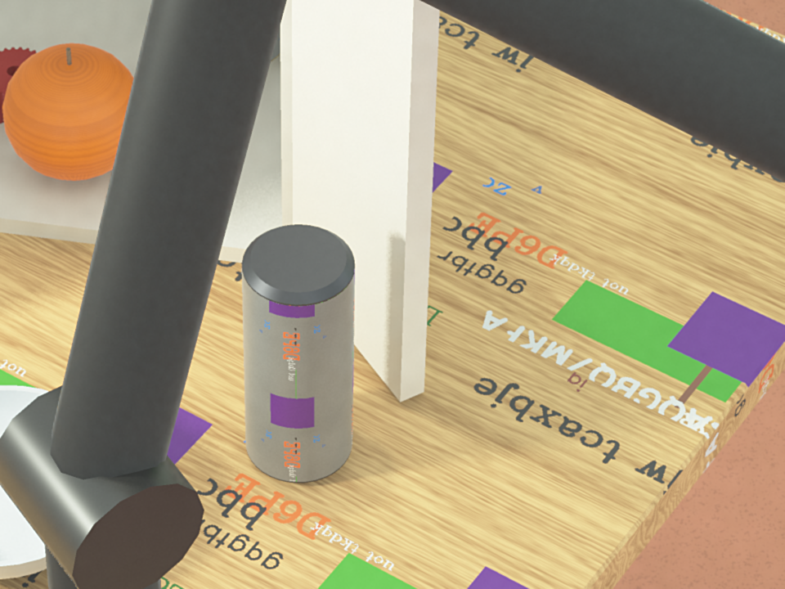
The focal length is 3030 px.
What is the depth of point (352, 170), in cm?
147.4
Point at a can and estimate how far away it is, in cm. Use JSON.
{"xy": [298, 352], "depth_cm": 142.2}
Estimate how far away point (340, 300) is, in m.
1.410
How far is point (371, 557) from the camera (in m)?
1.463
